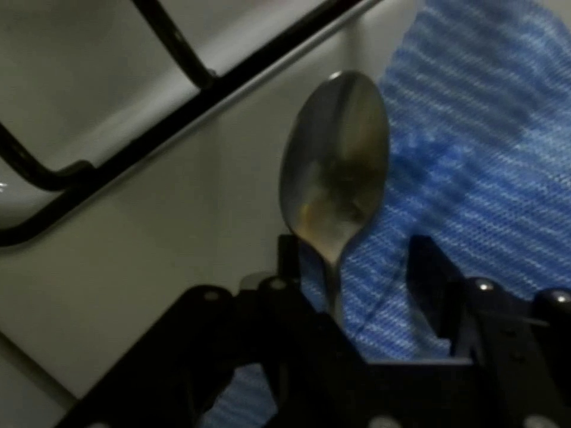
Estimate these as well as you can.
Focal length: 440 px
**Depth reading at the grey metal spoon at <335, 183>? Answer in a sentence.**
Its depth is about 15.1 cm.

**camera to the blue striped cloth at <514, 195> distance pls
Tell me briefly.**
Around 16.1 cm.

**What's nearer the camera in this picture, pixel <278, 301> or pixel <388, 22>? Tell me briefly.**
Closer: pixel <278, 301>

**how far away is pixel <506, 227> from the camera in this shot
Answer in a sentence.**
The camera is 16.1 cm from pixel <506, 227>.

